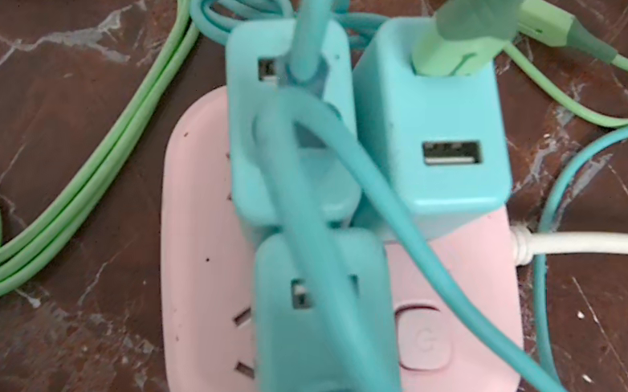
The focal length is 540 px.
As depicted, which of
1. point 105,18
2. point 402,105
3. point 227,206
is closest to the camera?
point 402,105

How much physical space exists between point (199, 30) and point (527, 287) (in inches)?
5.47

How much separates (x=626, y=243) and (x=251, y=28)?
138 millimetres

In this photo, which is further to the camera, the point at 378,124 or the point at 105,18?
the point at 105,18

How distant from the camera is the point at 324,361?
0.323ft

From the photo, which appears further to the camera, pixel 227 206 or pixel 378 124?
pixel 227 206

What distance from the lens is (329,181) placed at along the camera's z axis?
0.104 metres

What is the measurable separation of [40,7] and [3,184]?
6.0cm

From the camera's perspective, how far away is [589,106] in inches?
7.95

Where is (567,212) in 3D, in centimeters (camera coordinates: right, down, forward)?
(8.8, 0.5, 19.2)

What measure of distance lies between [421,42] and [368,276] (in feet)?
0.148

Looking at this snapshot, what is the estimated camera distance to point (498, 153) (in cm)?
11.1

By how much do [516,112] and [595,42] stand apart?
0.116ft

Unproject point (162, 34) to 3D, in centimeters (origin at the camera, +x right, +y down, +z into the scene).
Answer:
(-5.4, -5.4, 18.9)

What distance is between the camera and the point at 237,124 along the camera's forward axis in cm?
10.6

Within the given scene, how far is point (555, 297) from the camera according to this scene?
0.186 meters

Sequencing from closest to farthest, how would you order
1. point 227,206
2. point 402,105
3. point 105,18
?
point 402,105 < point 227,206 < point 105,18

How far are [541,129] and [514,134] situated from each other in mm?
11

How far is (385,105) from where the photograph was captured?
0.111 meters

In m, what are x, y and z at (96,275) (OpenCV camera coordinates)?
(-0.069, 0.023, 0.170)

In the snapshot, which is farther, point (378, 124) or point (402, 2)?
point (402, 2)

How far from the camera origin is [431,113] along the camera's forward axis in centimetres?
11.1

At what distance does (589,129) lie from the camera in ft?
0.656
